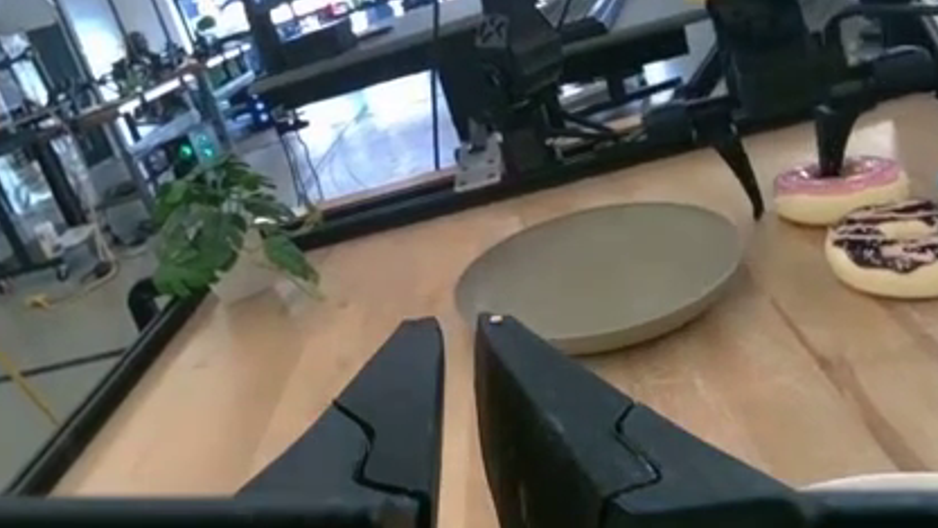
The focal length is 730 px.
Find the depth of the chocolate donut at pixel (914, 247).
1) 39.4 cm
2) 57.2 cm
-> 1)
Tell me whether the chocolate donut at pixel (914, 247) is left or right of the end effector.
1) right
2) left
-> 1)
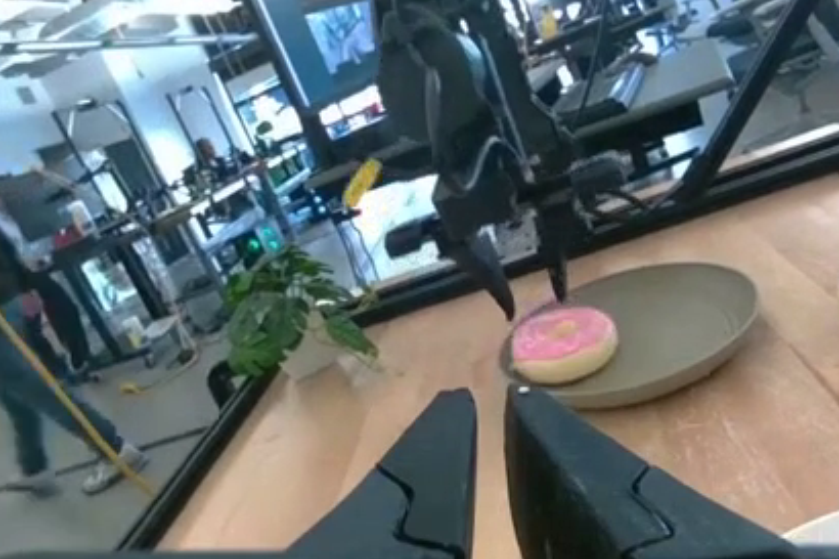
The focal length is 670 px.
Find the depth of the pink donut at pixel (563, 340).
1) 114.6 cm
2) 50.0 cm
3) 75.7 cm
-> 2)
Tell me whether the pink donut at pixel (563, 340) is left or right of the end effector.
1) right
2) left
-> 1)
